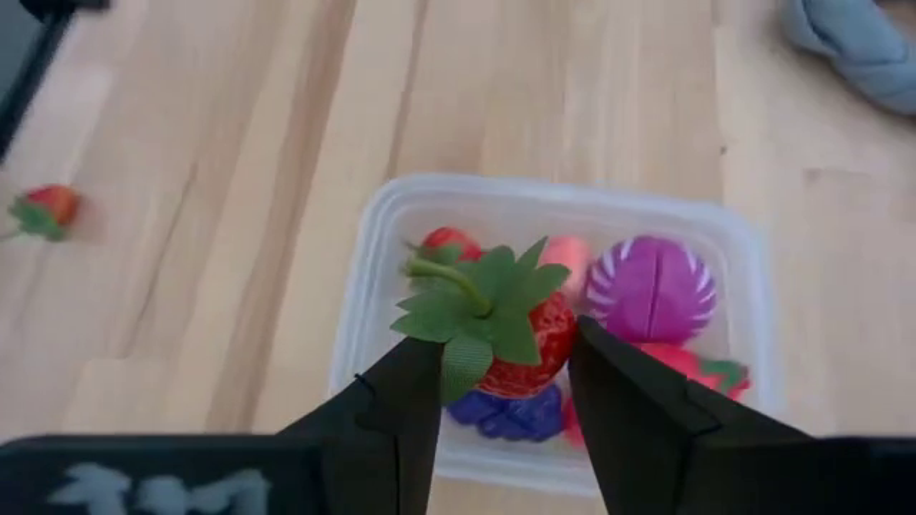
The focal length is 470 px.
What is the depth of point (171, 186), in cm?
26.5
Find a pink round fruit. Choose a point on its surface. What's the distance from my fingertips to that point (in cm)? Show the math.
Where the fingertips would meet: pixel (506, 339), depth ≈ 10.9 cm
Pink round fruit: pixel (650, 285), depth ≈ 19.8 cm
Forward = object depth - fingertip depth = 19.8 - 10.9 = 8.9 cm
Right of the fingertips ≈ 7.0 cm
Down from the fingertips ≈ -0.8 cm
Distance = sqrt(forward^2 + right^2 + down^2) = sqrt(8.9^2 + 7.0^2 + (-0.8)^2) = 11.4 cm
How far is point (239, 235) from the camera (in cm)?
25.5
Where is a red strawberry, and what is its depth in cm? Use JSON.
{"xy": [513, 381], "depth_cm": 9.8}
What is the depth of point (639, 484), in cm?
7.1
